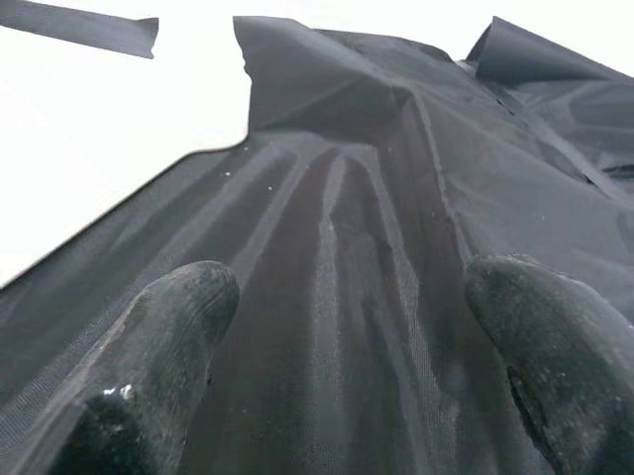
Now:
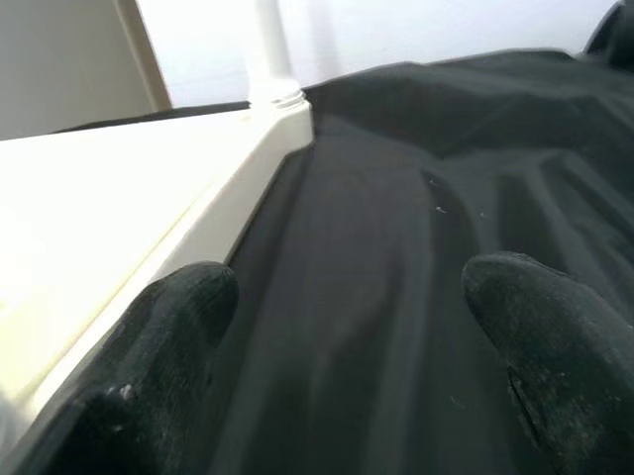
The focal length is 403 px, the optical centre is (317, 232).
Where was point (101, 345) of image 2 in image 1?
on the gripper
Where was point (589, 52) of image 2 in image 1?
[467, 62]
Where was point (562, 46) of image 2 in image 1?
[445, 44]
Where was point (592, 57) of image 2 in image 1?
[467, 67]
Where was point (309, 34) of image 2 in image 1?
out of view
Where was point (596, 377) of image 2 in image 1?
on the gripper
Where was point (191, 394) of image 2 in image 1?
on the gripper
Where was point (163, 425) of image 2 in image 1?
on the gripper
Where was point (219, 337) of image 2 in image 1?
on the gripper
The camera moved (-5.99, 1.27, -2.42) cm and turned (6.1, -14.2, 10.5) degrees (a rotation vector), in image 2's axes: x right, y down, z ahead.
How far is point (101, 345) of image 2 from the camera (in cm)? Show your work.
Match in image 1: it moves with the camera, so can't triangulate
Estimated depth ≈ 6.8 cm
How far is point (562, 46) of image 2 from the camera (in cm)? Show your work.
Match in image 1: (445, 44)
Lens distortion: small
Corrected for the turn = (445, 44) rotated by (-6.1, 14.2, -10.5) degrees = (520, 47)
Parallax in x = 520 - 562 = -42 px
Pixels from centre = 520 - 317 = 203 px
Depth = (focal length × move right - pixels from centre × move ahead) / parallax = (403 × (-5.99) - 203 × (-2.42)) / (-42) = (-2413.97 - (-491.26)) / (-42) = -1922.71 / (-42) = 45.8 cm
